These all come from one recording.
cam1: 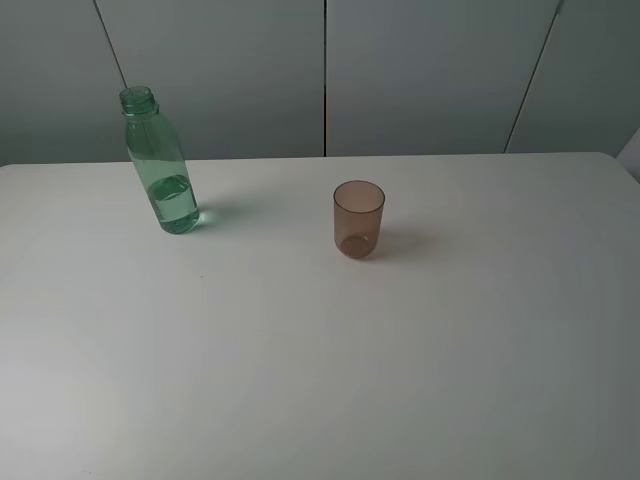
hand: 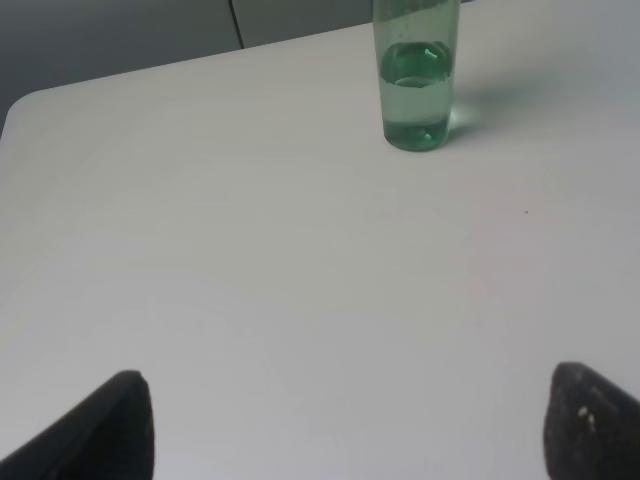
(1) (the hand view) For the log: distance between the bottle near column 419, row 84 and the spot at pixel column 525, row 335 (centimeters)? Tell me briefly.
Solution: Close to 20.6 centimeters.
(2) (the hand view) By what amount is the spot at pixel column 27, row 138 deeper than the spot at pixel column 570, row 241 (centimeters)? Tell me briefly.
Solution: by 16.6 centimeters
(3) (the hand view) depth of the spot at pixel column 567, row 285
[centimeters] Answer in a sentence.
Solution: The camera is 41.6 centimeters from the spot at pixel column 567, row 285.
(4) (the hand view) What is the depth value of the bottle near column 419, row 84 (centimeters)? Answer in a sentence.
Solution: The depth is 47.4 centimeters.
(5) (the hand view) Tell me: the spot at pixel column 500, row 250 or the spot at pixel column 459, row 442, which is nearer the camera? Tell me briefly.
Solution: The spot at pixel column 459, row 442.
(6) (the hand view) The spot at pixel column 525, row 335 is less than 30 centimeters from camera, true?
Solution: No.
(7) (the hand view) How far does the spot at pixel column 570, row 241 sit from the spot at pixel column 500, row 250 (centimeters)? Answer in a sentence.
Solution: My estimate is 5.0 centimeters.
